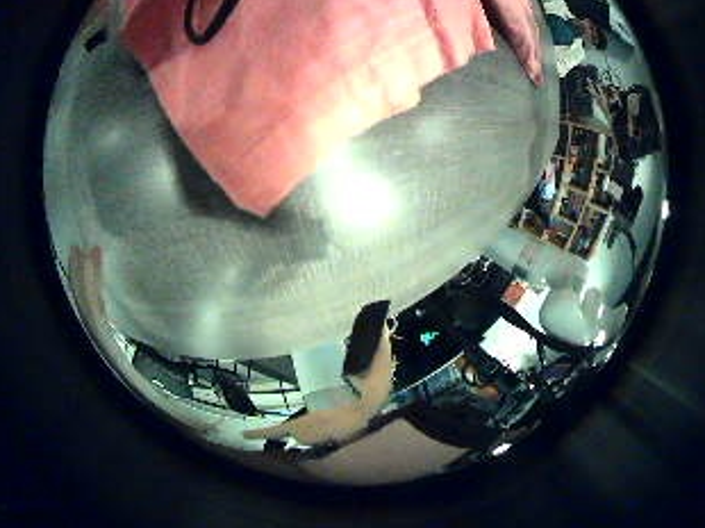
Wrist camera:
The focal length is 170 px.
Question: Let me know the depth of point (387, 276). Tell me briefly.
Answer: It's roughly 0.142 m from the lens.

Question: camera to point (471, 205) distance pls
Tell me briefly.
Answer: Approximately 0.136 m.

Question: Tell which is farther away: point (449, 114) or point (467, 235). Tell me briefly.
Answer: Point (467, 235), by depth.

Question: how far away is point (430, 219) from the camera in this shot
Tell me briefly.
Answer: It's roughly 0.119 m from the lens.

Question: In the actual world, point (267, 242) is how far from point (387, 276)? Tell me briefly.
Answer: It comes to 0.093 m.

